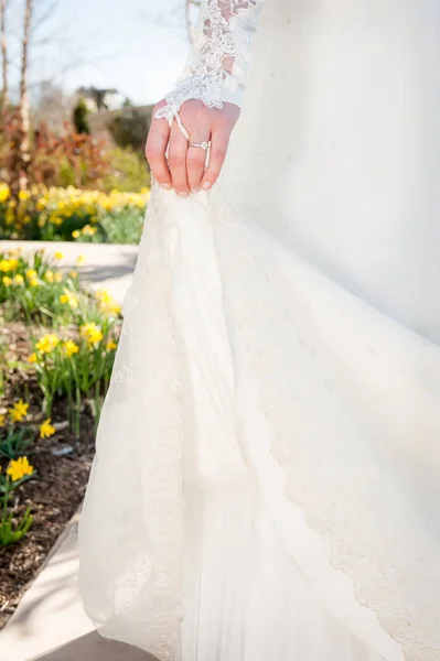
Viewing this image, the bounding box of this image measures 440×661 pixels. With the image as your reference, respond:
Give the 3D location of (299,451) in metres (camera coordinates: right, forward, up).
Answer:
(0.11, 0.88, -0.17)

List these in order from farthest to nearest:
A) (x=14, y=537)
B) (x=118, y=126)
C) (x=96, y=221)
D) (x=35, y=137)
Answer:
(x=118, y=126) > (x=35, y=137) > (x=96, y=221) > (x=14, y=537)

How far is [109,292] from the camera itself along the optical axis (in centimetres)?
379

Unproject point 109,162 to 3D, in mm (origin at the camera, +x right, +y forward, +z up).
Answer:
(-1869, 10656, 2851)

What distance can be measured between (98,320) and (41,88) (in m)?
17.1

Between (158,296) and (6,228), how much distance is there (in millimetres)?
6017

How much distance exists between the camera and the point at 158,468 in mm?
1060

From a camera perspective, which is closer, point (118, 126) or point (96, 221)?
point (96, 221)

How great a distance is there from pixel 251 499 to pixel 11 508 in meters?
0.97

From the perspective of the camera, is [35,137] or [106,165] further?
[106,165]

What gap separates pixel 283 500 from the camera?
0.99m

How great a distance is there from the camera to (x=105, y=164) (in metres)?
9.83

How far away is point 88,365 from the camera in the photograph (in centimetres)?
245

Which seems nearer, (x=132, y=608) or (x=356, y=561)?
(x=356, y=561)

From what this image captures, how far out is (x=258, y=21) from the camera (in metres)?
1.06

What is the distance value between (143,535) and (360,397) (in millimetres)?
502

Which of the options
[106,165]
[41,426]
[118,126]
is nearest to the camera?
[41,426]

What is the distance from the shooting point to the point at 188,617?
1.14 meters

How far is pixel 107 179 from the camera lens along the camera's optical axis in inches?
426

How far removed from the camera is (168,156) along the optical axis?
2.97 feet

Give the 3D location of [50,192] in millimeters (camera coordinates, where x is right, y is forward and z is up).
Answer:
(-2225, 8234, 1813)

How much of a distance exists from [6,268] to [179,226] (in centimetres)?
226

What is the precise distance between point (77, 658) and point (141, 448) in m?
0.53
